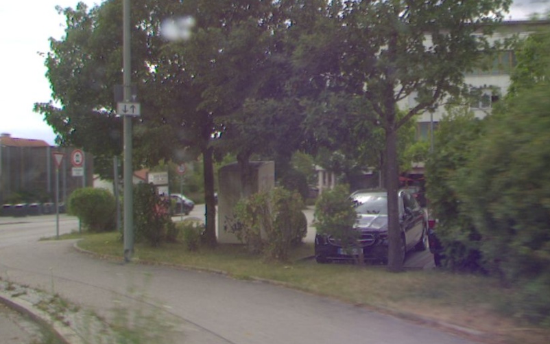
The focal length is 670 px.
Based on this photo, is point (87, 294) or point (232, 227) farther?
point (232, 227)

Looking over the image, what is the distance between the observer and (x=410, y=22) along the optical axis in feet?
42.6

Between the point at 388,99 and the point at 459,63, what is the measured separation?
1381mm

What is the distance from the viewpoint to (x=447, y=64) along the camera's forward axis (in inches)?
467

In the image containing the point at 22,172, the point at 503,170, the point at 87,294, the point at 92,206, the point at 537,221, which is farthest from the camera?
the point at 22,172

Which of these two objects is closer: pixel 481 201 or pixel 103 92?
pixel 481 201

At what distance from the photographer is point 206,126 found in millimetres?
16976

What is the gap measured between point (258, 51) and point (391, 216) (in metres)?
3.74

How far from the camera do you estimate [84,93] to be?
50.2 feet

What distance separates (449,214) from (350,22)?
409cm

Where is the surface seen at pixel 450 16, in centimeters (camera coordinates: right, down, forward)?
(282, -240, 1055)

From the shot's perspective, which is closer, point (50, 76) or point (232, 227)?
point (50, 76)

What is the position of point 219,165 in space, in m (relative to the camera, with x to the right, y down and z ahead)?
(-1.45, -0.18, 18.42)

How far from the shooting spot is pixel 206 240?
56.0 feet

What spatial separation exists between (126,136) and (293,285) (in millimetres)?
8578

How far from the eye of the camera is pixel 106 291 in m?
9.16

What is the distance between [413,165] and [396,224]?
45072mm

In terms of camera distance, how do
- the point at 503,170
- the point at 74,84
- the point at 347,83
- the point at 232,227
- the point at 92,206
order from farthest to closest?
1. the point at 92,206
2. the point at 232,227
3. the point at 74,84
4. the point at 347,83
5. the point at 503,170

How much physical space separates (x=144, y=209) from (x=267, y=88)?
14.9ft

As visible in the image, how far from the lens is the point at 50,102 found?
15326mm

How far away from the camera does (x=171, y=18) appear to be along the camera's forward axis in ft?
55.8

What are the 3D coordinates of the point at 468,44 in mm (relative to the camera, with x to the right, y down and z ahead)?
(3263, -2057, 11068)

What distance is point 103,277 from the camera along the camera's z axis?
411 inches
